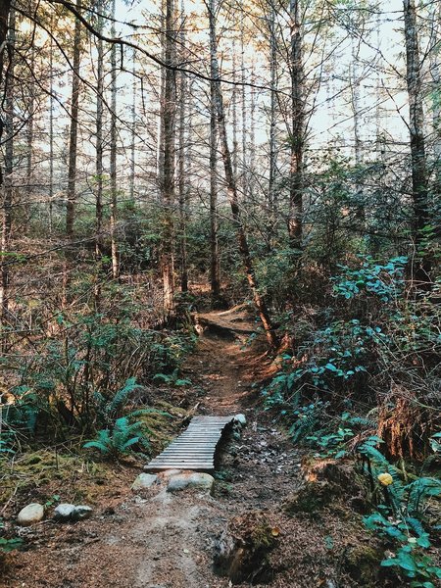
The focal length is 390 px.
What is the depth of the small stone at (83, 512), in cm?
348.8
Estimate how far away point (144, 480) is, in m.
4.117
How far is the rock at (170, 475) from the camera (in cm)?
430.1
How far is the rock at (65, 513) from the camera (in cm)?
344.7
